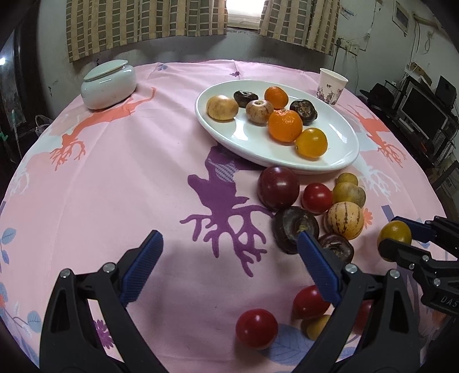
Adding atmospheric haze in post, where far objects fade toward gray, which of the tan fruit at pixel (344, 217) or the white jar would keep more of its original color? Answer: the tan fruit
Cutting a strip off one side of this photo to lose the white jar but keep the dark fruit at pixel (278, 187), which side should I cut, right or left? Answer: left
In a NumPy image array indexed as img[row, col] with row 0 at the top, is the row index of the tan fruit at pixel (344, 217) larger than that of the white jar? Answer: yes
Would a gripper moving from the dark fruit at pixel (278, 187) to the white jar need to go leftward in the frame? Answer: yes
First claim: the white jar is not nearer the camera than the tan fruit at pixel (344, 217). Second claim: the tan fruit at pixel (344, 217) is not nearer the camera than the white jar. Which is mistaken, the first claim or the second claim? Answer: the second claim
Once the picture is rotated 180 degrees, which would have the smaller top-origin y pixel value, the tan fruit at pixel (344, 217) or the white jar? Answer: the tan fruit
